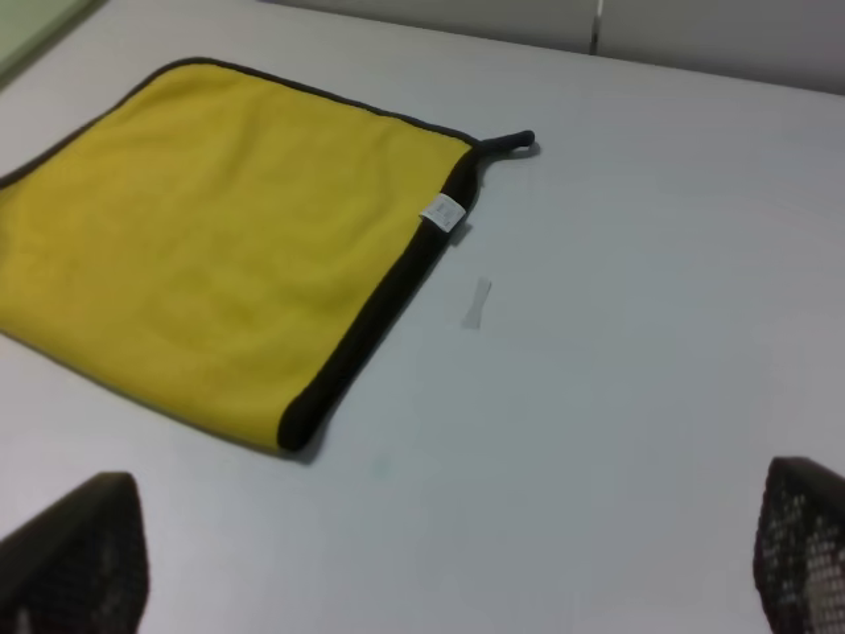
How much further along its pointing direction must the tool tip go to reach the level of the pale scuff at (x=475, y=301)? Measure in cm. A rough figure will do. Roughly 35 centimetres
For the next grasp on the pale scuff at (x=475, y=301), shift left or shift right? Right
